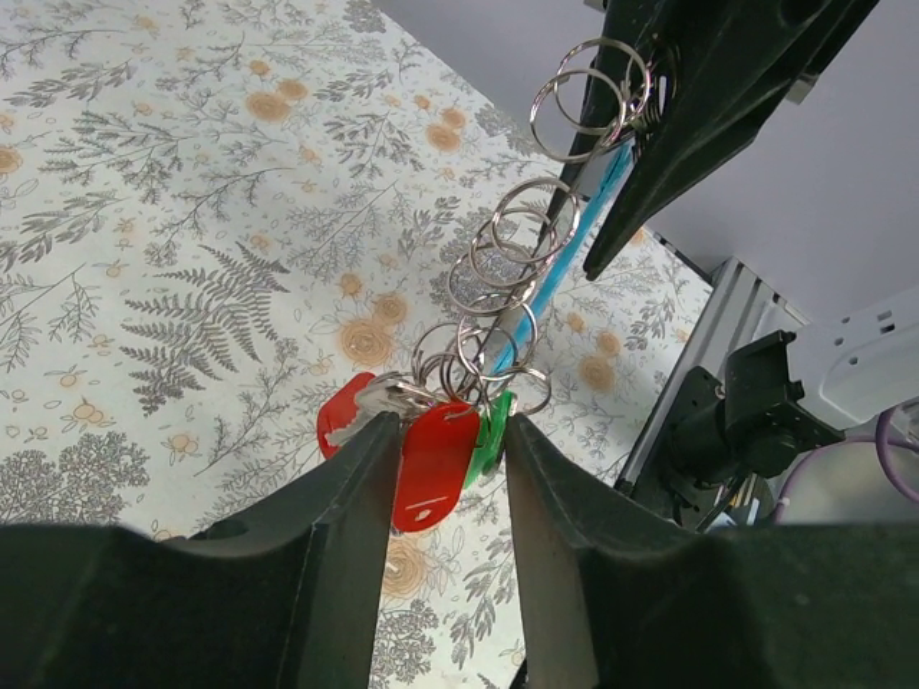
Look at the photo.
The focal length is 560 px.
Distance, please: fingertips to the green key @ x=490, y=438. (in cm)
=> 1.5 centimeters
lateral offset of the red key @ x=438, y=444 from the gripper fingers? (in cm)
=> 0.3 centimeters left
